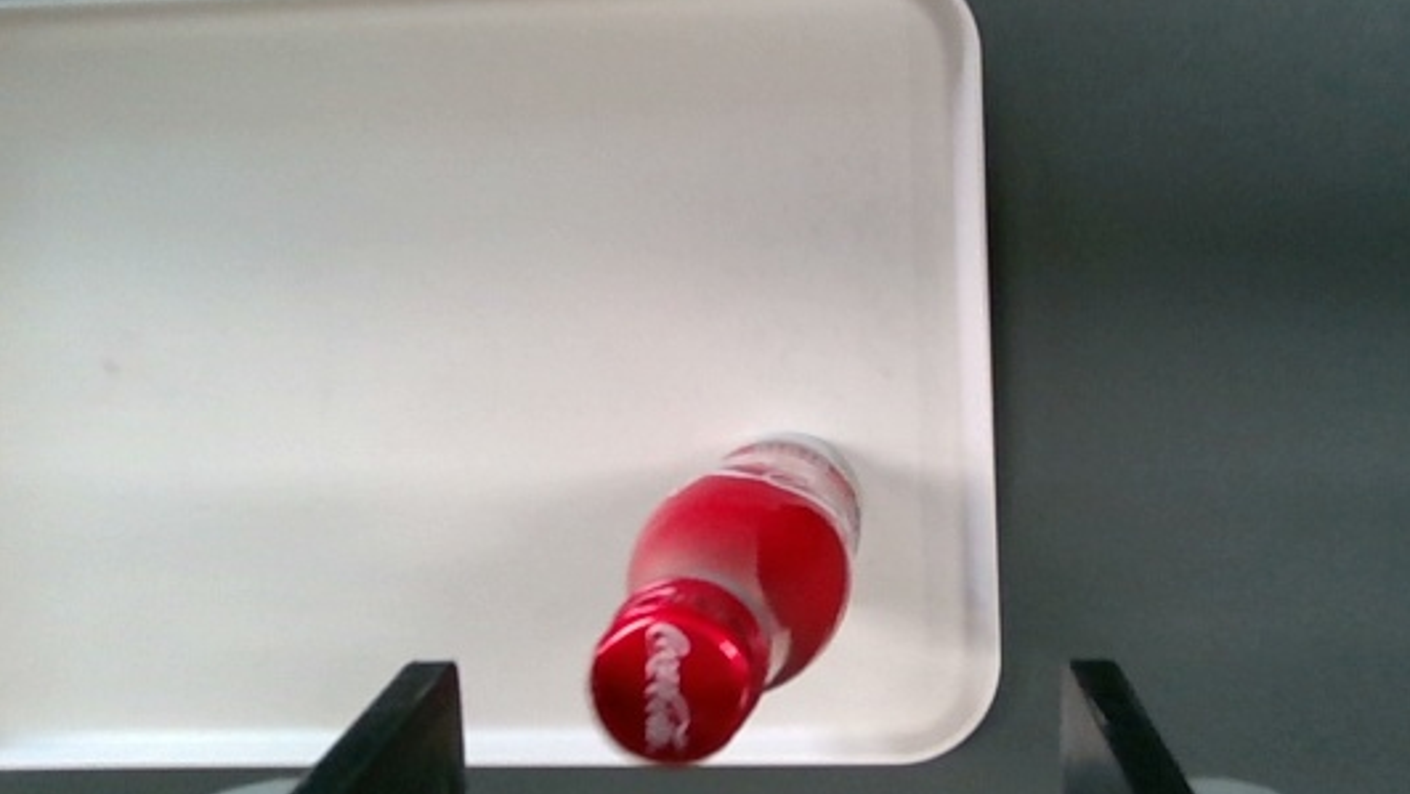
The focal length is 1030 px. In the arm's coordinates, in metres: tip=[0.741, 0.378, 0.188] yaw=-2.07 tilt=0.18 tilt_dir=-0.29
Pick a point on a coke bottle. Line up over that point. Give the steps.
Coke bottle: at (734, 598)
Going straight down, the gripper lands at: (782, 598)
Offset right in the image: about -0.008 m
Offset up in the image: about 0.002 m
Image right, in the arm's axes = (cos(yaw), sin(yaw)) = (cos(-2.07), sin(-2.07)) = (-0.479, -0.878)
Image up, in the arm's axes = (-sin(yaw), cos(yaw)) = (0.878, -0.479)
Move = offset right * image right + offset up * image up = -0.008 * (-0.479, -0.878) + 0.002 * (0.878, -0.479) = (0.006, 0.006) m
Goal = tip + move = (0.741, 0.378) + (0.006, 0.006) = (0.747, 0.384) m
Distance to move = sqrt(0.006^2 + 0.006^2) = 0.008 m
Lined up before moving (within 0.02 m)? 0.008 < 0.02, so yes
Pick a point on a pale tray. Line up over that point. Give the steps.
Pale tray: at (354, 272)
Going straight down, the gripper lands at: (782, 598)
Offset right in the image: about -0.159 m
Offset up in the image: about 0.085 m
Image right, in the arm's axes = (cos(yaw), sin(yaw)) = (cos(-2.07), sin(-2.07)) = (-0.479, -0.878)
Image up, in the arm's axes = (-sin(yaw), cos(yaw)) = (0.878, -0.479)
Move = offset right * image right + offset up * image up = -0.159 * (-0.479, -0.878) + 0.085 * (0.878, -0.479) = (0.151, 0.099) m
Goal = tip + move = (0.741, 0.378) + (0.151, 0.099) = (0.892, 0.477) m
Distance to move = sqrt(0.151^2 + 0.099^2) = 0.181 m
Lined up before moving (within 0.02 m)? 0.181 >= 0.02, so no
